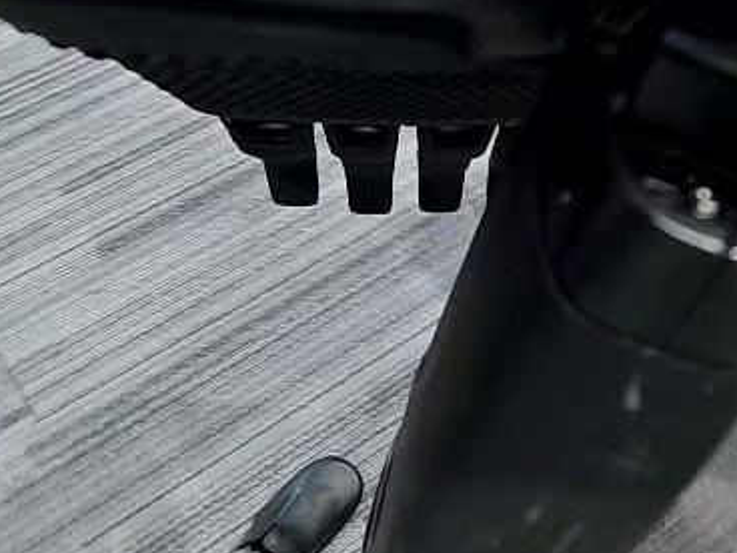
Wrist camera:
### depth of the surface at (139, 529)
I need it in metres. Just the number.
0.574

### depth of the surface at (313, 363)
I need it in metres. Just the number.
0.616

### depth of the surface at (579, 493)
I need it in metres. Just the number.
0.061

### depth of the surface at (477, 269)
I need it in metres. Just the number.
0.067

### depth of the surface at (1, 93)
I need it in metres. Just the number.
0.666

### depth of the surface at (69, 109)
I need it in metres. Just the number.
0.665

